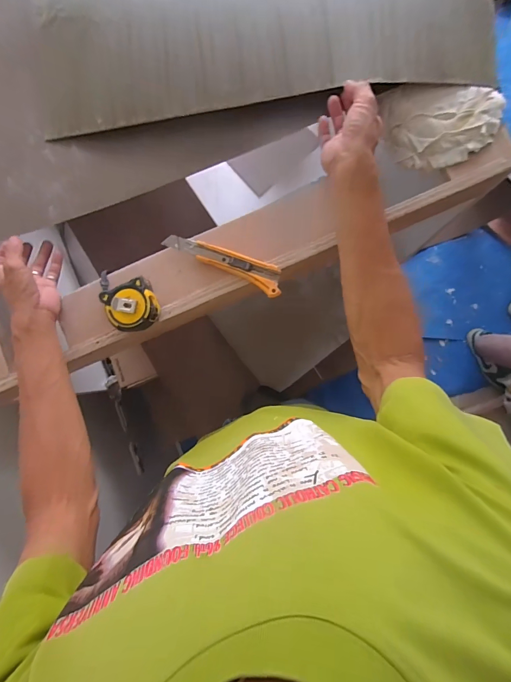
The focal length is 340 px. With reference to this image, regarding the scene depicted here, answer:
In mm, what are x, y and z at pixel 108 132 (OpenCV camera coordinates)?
(-228, -323, 523)

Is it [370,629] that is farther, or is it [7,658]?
[7,658]

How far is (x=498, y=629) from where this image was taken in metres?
0.147

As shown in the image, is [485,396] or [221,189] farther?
[485,396]

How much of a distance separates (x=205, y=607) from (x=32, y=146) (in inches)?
25.98

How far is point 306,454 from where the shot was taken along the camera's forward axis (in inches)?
11.76

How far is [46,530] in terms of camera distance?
13.15 inches

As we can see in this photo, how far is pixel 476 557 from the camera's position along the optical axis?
169mm

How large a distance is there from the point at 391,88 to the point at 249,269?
0.315 meters

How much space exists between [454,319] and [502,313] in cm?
18.5

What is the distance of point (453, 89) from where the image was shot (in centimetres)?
46.4

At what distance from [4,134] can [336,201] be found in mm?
538

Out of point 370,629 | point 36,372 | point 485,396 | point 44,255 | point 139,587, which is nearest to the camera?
point 370,629

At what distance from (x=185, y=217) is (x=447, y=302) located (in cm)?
113.7

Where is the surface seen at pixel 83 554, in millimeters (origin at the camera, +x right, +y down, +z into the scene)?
(-170, 211, 333)

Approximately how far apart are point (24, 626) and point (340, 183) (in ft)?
1.607

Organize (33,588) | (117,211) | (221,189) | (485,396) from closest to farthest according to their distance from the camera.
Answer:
(33,588) < (117,211) < (221,189) < (485,396)

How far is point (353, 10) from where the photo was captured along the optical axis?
0.461 metres

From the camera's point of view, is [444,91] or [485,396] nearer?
[444,91]

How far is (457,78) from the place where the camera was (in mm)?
471

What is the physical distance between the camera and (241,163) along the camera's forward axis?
95.5 centimetres

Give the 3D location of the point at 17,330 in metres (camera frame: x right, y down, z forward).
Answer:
(-0.305, -0.014, 0.431)

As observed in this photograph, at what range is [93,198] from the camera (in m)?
0.542
